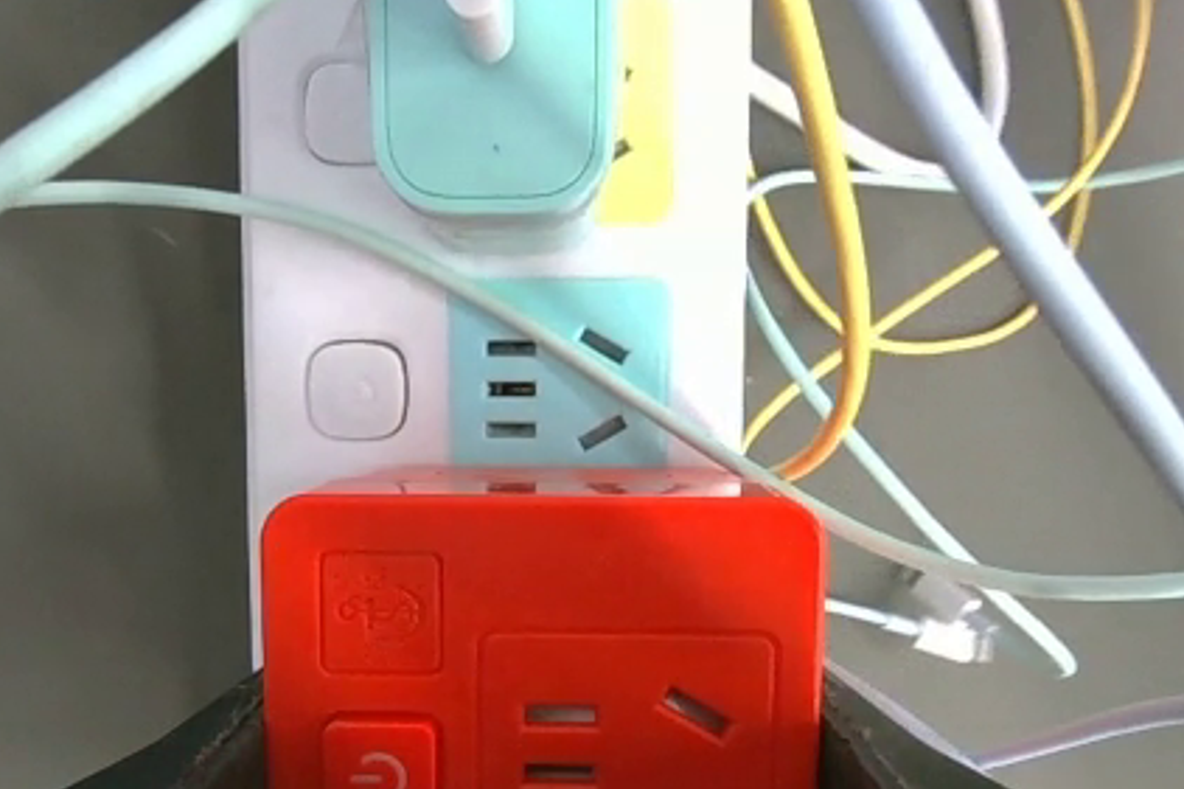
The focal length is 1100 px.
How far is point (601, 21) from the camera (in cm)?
12.2
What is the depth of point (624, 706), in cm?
11.2
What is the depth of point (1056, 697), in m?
0.342
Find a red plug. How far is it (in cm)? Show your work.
Position in the image: (542, 683)
Endpoints: (271, 748), (816, 753)
Span in pixels = sqrt((816 - 271)^2 + (753 - 748)^2) = 545 px
Real span: about 5.6 cm
Distance = focal length * real span / span in pixels = 1100 * 5.6 / 545 = 11.3 cm
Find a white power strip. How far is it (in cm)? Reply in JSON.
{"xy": [349, 360], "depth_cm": 16.3}
